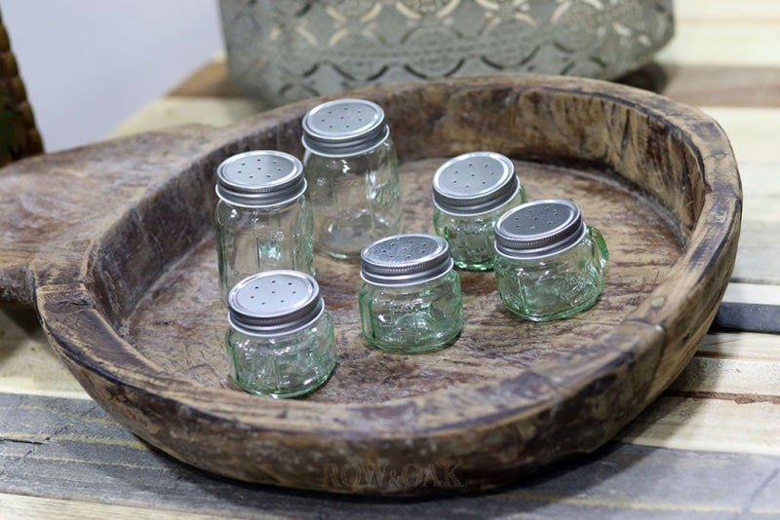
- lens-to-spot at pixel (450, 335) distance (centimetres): 75.8
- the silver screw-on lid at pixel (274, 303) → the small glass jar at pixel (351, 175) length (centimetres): 14.2
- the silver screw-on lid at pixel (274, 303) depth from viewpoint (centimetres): 73.4
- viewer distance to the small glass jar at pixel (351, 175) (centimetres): 85.6
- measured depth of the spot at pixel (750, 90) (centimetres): 107.6
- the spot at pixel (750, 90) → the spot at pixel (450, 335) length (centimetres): 41.2
